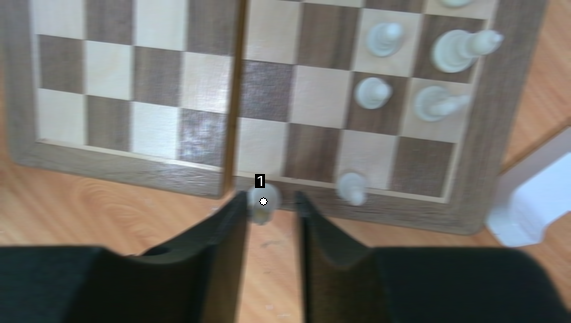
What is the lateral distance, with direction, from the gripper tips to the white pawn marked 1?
left by 0.005 m
